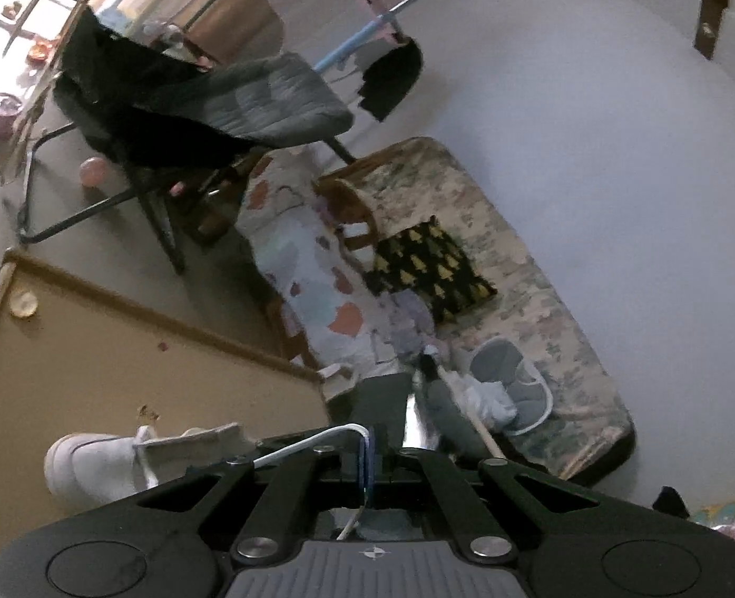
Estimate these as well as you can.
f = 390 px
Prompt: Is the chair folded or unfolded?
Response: Unfolded

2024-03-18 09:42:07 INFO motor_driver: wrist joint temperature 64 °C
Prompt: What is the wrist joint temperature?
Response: 64 °C

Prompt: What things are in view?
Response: There is a chair with a grey seat, a floral pad, a black and gold patterned item, a white shoe, a tan board and part of a gripper.

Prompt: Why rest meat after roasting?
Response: Resting lets the juices settle so the meat stays moist when it is cut.

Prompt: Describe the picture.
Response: A tilted view over a gripper shows a cluttered room with a floral pad on a pale floor, assorted items on it and a chair behind.

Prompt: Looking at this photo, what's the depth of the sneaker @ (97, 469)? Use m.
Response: 0.22 m.

